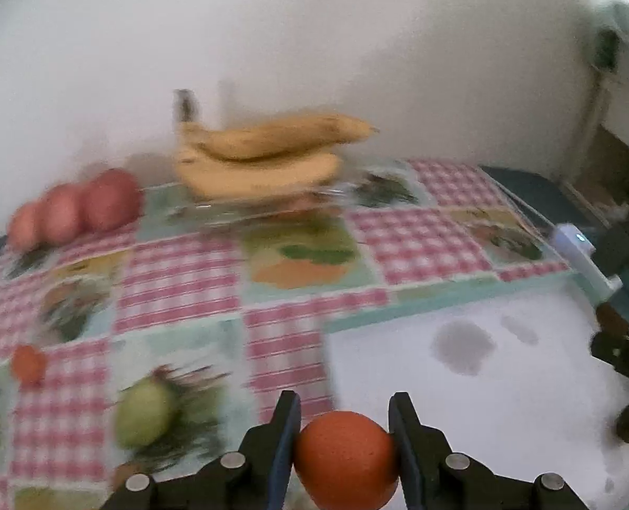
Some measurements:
the white tray at pixel (509,397) distance from the green fruit at pixel (143,413): 264 millimeters
line length pixel (386,375) to pixel (314,488): 146 millimeters
the green fruit at pixel (143,413) observed depth: 166 millimeters
the white tray at pixel (509,397) observed depth: 199 millimeters
pixel (470,482) distance from viewpoint: 53 millimeters
pixel (423,311) distance from viewpoint: 238 millimeters
more distant: pixel (314,488) or pixel (357,113): Pixel (357,113)
pixel (523,146) depth: 485 millimeters
